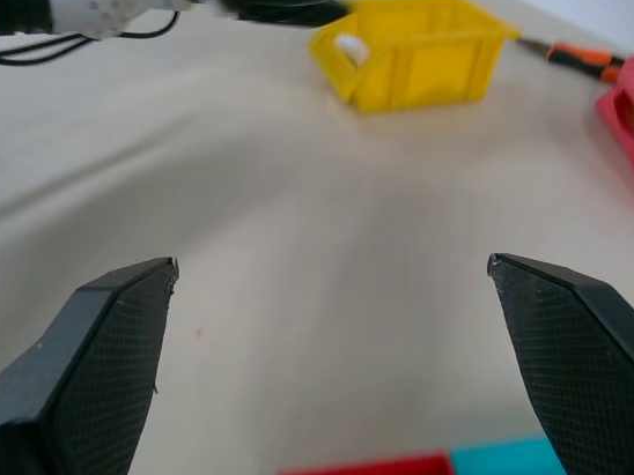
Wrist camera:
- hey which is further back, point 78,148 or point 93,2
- point 78,148
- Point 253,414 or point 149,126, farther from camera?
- point 149,126
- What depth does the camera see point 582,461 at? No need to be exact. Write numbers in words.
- seven centimetres
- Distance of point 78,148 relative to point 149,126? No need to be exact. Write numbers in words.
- six centimetres
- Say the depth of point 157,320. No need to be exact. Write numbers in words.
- nine centimetres
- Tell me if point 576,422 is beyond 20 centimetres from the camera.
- no
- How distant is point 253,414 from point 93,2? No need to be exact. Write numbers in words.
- twenty-eight centimetres
